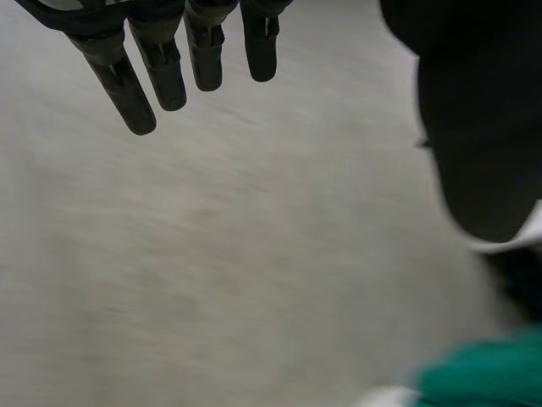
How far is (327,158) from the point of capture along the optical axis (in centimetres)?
111.9

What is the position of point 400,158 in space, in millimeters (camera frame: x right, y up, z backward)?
(554, 205, -1433)

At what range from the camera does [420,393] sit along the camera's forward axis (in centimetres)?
56.0

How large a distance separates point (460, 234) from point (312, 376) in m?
1.12

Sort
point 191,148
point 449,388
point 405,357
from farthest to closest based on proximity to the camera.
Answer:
point 405,357 → point 191,148 → point 449,388

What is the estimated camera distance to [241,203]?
0.83 metres

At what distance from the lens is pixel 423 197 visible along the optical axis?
1.44m

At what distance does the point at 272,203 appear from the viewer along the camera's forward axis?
0.90 meters

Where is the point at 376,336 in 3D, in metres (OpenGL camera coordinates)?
(0.302, -0.375, -0.956)

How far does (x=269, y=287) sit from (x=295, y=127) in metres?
0.54

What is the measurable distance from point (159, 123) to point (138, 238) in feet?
0.94

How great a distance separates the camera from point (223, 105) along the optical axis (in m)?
0.92

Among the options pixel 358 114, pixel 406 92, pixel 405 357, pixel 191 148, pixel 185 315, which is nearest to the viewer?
pixel 185 315

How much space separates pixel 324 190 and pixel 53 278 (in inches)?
29.46

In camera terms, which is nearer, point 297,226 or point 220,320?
point 220,320

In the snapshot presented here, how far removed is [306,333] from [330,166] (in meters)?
0.55

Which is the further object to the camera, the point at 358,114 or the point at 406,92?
the point at 406,92

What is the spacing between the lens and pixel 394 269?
3.682ft

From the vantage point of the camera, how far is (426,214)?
1400 mm

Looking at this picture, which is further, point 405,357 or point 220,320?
point 405,357

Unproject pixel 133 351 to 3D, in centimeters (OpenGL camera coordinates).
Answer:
(-24.1, -25.2, -57.4)

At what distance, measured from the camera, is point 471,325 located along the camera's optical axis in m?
1.30

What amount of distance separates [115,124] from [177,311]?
1.352 feet
